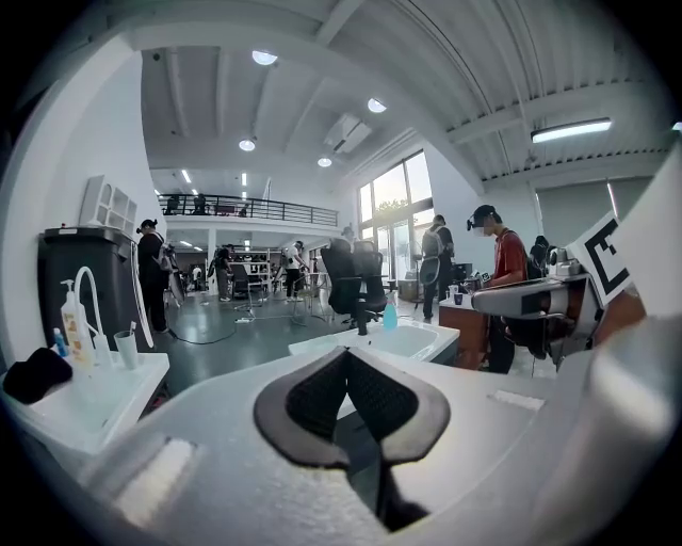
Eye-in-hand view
Query: Where in the image can you see a bottle?
Result: (x=390, y=312)
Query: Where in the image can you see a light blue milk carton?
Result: no light blue milk carton in view
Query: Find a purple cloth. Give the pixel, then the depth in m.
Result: no purple cloth visible
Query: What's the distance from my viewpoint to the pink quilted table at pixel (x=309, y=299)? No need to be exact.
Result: not in the image
